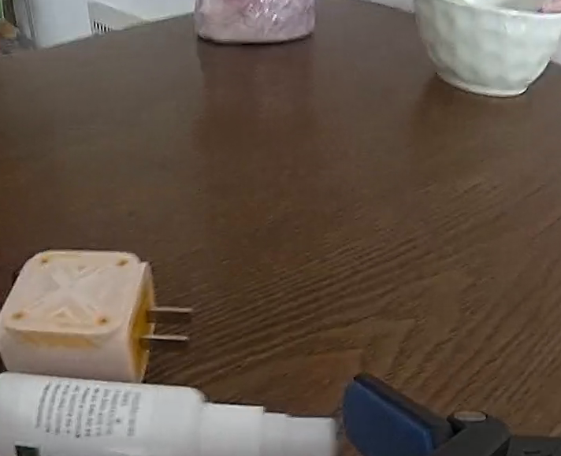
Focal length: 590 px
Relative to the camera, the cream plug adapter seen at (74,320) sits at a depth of 6.5 inches.
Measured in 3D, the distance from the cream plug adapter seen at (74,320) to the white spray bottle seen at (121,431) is 1.6 inches.
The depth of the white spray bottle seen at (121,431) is 5.5 inches.
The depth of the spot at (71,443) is 5.5 inches.
